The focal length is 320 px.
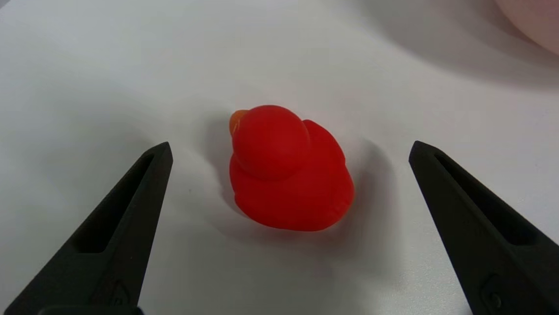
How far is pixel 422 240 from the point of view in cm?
12.9

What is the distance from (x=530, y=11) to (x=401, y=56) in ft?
0.187

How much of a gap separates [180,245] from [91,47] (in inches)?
4.56

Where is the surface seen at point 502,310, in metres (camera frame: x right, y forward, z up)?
(0.052, 0.073, -0.036)

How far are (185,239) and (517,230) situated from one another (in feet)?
0.372

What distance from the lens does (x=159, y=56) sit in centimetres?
16.1

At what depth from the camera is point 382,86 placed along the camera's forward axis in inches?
5.99

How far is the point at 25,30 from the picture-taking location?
0.554 feet

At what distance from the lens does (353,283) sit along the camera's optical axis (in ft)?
0.408

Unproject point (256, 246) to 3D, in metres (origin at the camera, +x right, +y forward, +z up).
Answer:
(-0.009, 0.130, -0.037)

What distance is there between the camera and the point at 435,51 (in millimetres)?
158

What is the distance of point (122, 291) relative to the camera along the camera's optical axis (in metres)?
0.074

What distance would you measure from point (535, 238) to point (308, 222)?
0.216ft

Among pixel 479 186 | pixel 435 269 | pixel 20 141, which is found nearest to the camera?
pixel 479 186

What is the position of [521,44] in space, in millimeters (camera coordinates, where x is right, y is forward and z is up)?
(117, 157, 55)

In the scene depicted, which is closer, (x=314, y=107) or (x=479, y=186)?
(x=479, y=186)

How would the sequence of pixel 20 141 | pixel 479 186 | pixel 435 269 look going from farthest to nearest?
pixel 20 141 → pixel 435 269 → pixel 479 186

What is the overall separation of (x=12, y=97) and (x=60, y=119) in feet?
0.100

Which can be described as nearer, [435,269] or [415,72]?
[435,269]

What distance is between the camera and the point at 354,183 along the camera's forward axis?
0.137 meters

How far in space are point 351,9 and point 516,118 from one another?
0.094 meters

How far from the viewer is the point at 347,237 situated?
0.130 meters

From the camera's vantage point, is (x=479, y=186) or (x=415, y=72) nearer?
(x=479, y=186)
